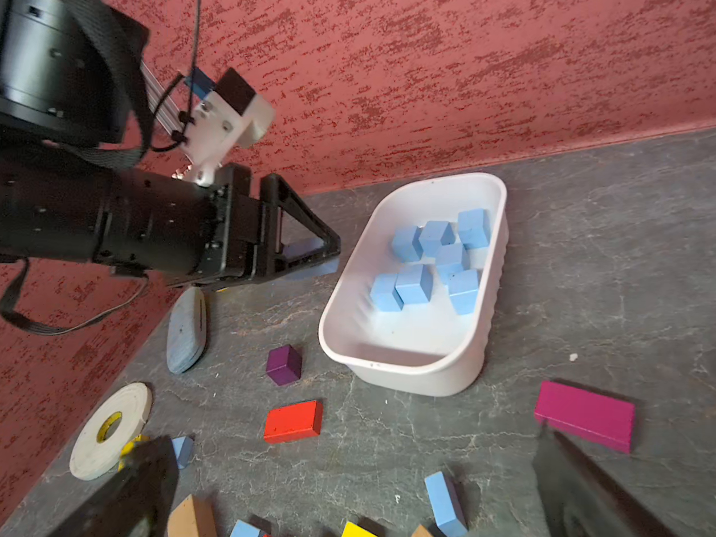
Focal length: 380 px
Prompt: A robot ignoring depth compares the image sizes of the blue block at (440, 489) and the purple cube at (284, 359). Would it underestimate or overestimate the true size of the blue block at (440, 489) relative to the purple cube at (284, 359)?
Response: overestimate

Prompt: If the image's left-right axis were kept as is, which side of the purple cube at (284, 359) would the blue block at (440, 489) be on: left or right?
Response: right

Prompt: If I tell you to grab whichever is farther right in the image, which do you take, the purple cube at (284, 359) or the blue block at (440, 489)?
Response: the blue block

